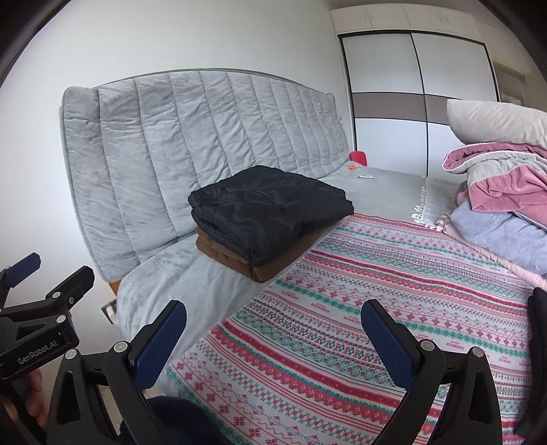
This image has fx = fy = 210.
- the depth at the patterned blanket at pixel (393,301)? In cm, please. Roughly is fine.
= 38
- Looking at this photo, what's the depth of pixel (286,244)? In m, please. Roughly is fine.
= 0.48
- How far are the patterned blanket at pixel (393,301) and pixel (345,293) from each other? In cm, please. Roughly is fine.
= 11
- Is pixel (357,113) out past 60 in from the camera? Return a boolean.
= true
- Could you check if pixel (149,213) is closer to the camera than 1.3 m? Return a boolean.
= true
